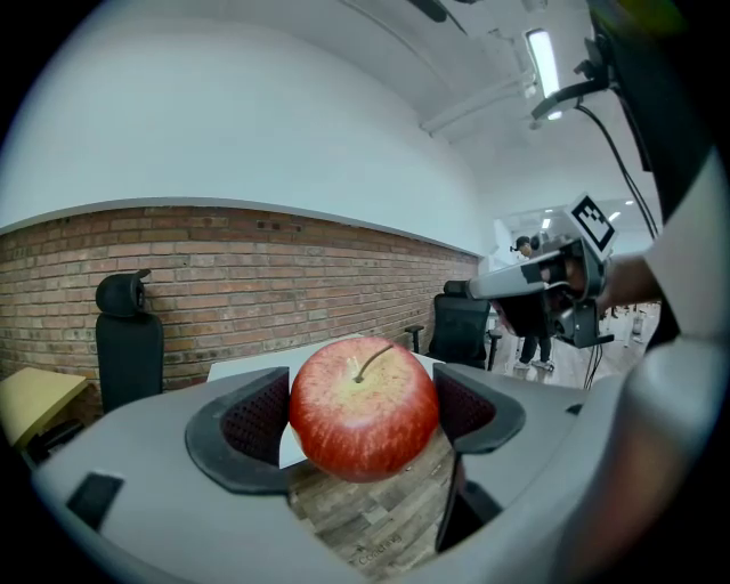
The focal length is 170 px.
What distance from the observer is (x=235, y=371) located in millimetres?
545

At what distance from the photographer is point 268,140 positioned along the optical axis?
56.9 centimetres

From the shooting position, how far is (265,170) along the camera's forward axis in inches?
22.92

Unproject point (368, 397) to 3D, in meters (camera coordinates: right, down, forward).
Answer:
(0.002, 0.048, 0.069)

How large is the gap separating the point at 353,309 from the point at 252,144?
3.270 ft

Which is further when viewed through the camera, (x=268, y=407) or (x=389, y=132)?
(x=389, y=132)

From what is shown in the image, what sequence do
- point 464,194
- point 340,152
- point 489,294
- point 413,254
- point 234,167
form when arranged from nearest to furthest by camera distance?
point 489,294 → point 234,167 → point 340,152 → point 413,254 → point 464,194

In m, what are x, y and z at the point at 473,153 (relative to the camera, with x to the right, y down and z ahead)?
(1.962, -2.453, 2.289)

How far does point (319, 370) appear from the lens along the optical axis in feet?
0.271

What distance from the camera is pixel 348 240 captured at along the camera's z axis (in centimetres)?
101.9

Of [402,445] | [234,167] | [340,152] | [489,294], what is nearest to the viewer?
[402,445]

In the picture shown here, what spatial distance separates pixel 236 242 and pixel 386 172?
100.5 centimetres

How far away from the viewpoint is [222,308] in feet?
2.007

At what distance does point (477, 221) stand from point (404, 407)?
10.351 ft

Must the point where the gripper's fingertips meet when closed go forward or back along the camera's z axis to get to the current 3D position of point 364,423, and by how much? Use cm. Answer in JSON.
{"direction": "back", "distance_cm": 4.9}

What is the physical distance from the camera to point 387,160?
3.446 ft

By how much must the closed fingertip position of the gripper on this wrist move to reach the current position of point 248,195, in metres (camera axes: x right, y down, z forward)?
(-0.465, -0.426, 0.442)

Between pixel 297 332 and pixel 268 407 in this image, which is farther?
pixel 297 332

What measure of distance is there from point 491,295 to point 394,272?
1.134m

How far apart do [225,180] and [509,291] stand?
0.873 metres

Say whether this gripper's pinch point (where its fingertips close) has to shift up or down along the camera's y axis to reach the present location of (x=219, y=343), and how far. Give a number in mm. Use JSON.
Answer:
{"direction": "down", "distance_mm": 179}

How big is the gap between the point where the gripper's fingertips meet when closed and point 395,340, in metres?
1.244

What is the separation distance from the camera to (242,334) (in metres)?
0.661

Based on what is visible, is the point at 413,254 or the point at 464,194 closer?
the point at 413,254

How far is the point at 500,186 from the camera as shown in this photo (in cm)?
233.3

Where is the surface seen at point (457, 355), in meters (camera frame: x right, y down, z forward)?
(0.784, 0.548, 1.289)

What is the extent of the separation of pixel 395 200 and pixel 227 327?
1213 millimetres
